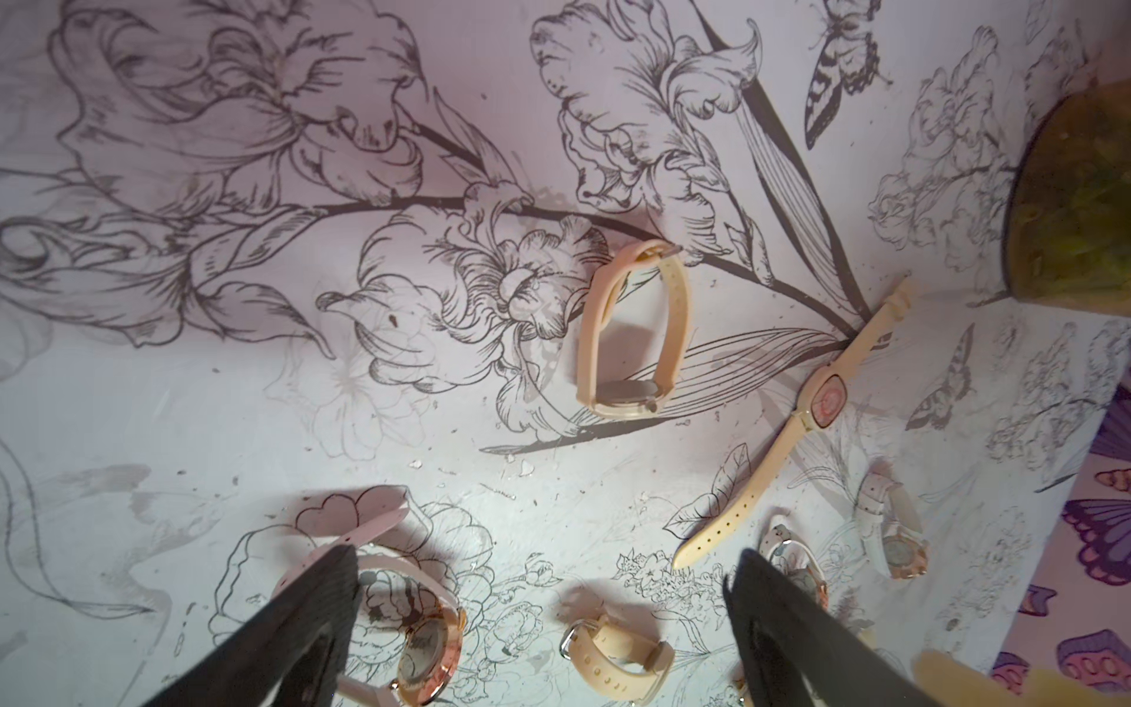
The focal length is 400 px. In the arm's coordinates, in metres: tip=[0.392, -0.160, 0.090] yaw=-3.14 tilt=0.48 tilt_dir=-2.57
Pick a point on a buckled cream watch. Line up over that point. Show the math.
Buckled cream watch: pixel (631, 331)
Spot straight below the gripper: (471, 438)
Gap right in the image ≈ 0.076 m
Gap up in the image ≈ 0.037 m
Image right, in the arm's axes = (cos(yaw), sin(yaw)) = (cos(-3.14), sin(-3.14)) = (-1.000, -0.002)
Image up, in the arm's axes = (-sin(yaw), cos(yaw)) = (0.002, -1.000)
Move = gap right · image right + gap up · image up = 0.076 · (-1.000, -0.002) + 0.037 · (0.002, -1.000) = (-0.076, -0.037) m
Target = tip + move = (0.392, -0.160) + (-0.076, -0.037) = (0.316, -0.197) m
Distance to move = √((-0.076)² + (-0.037)²) = 0.085 m
Lined up before moving (within 0.02 m)? 0.085 ≥ 0.02, so no
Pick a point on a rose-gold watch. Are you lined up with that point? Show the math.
Rose-gold watch: pixel (429, 661)
Spot straight below the gripper: (471, 438)
Gap right in the image ≈ -0.024 m
Gap up in the image ≈ -0.074 m
Image right, in the arm's axes = (cos(yaw), sin(yaw)) = (cos(-3.14), sin(-3.14)) = (-1.000, -0.002)
Image up, in the arm's axes = (-sin(yaw), cos(yaw)) = (0.002, -1.000)
Move = gap right · image right + gap up · image up = -0.024 · (-1.000, -0.002) + (-0.074) · (0.002, -1.000) = (0.024, 0.074) m
Target = tip + move = (0.392, -0.160) + (0.024, 0.074) = (0.416, -0.086) m
Distance to move = √(0.024² + 0.074²) = 0.078 m
Lined up (within 0.02 m)? 0.078 ≥ 0.02, so no
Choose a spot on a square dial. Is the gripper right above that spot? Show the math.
Square dial: pixel (827, 397)
Spot straight below the gripper: (471, 438)
Gap right in the image ≈ 0.211 m
Gap up in the image ≈ -0.009 m (as if seen from straight overhead; perspective puts the point's pixel above the landing spot)
Image right, in the arm's axes = (cos(yaw), sin(yaw)) = (cos(-3.14), sin(-3.14)) = (-1.000, -0.002)
Image up, in the arm's axes = (-sin(yaw), cos(yaw)) = (0.002, -1.000)
Move = gap right · image right + gap up · image up = 0.211 · (-1.000, -0.002) + (-0.009) · (0.002, -1.000) = (-0.211, 0.009) m
Target = tip + move = (0.392, -0.160) + (-0.211, 0.009) = (0.181, -0.151) m
Distance to move = √((-0.211)² + 0.009²) = 0.211 m
Lined up (within 0.02 m)? 0.211 ≥ 0.02, so no
